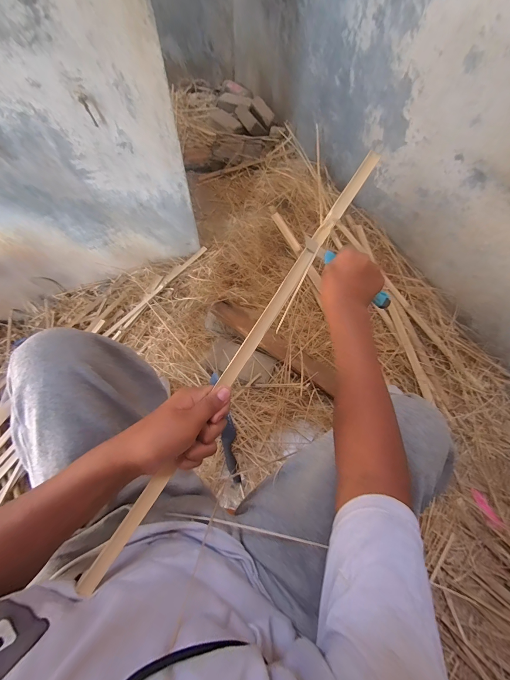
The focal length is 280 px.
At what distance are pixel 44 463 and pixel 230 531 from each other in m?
0.266

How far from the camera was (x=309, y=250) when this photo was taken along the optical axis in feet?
1.341

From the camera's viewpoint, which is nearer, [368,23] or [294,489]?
[294,489]

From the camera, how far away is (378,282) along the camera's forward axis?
0.409 metres

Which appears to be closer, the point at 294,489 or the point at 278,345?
the point at 294,489

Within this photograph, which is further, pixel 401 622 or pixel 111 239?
pixel 111 239

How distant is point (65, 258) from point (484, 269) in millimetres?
1250

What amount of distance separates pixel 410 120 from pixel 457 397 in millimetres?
841

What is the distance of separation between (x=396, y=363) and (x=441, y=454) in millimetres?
583

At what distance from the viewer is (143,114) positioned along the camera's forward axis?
659 millimetres

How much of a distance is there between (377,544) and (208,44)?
89.87 inches

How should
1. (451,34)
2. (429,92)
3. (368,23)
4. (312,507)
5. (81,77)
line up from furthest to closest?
1. (368,23)
2. (429,92)
3. (451,34)
4. (81,77)
5. (312,507)

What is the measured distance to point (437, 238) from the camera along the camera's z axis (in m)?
0.890

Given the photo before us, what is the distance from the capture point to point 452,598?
24.72 inches

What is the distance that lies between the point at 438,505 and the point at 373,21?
1386 millimetres

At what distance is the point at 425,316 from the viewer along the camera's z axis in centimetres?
96.2

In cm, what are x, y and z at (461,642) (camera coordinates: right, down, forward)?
(43.2, 63.3, 59.0)

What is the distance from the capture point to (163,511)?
0.396 metres

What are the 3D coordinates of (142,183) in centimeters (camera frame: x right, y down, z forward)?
(-31.3, -43.7, 78.6)

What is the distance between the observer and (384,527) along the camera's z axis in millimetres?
249

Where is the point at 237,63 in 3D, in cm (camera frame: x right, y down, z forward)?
(-10.0, -160.2, 163.2)

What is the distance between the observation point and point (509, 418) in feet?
2.685

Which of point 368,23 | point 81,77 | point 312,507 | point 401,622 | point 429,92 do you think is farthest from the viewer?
point 368,23
